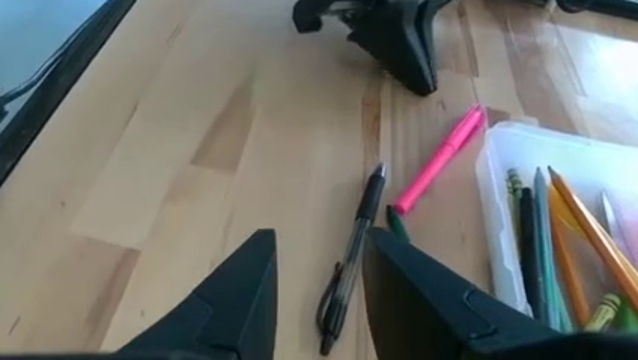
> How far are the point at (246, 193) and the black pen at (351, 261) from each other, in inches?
3.0
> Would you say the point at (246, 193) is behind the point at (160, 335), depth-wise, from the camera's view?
yes
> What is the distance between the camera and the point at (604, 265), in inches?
12.7
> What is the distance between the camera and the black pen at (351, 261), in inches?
11.4
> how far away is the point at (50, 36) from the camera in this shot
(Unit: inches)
70.2
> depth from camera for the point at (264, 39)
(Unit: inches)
16.5
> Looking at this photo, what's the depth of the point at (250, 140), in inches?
13.4
